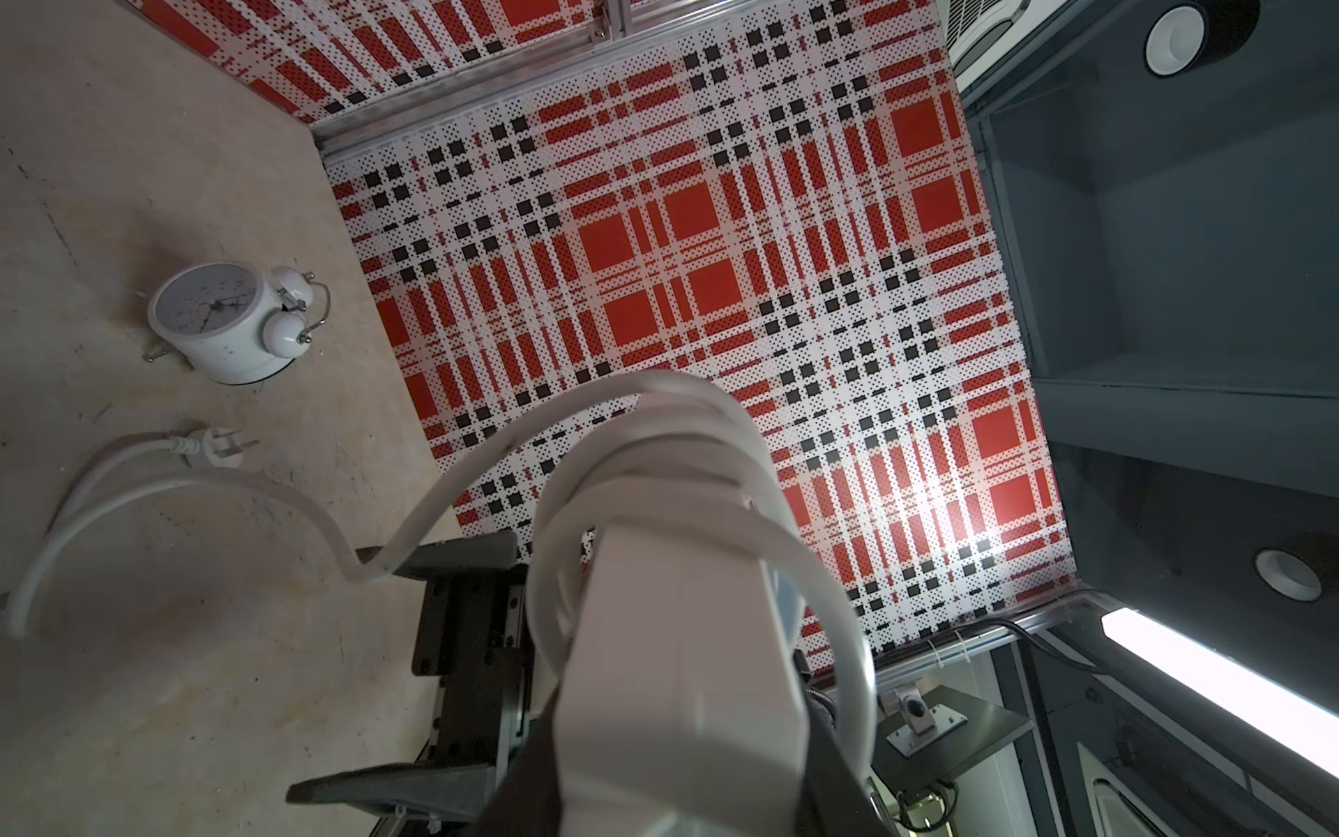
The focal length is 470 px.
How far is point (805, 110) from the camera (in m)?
0.728
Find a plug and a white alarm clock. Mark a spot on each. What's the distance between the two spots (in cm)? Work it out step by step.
Plug: at (220, 446), depth ≈ 37.7 cm
White alarm clock: at (234, 318), depth ≈ 34.5 cm
Offset in the image plane ≈ 9.9 cm
Depth offset = 37.7 - 34.5 = 3.2 cm
Total distance = √(offset in the image plane² + depth offset²) = √(9.9² + 3.2²) = 10.4 cm
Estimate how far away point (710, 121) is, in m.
0.725
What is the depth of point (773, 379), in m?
0.765
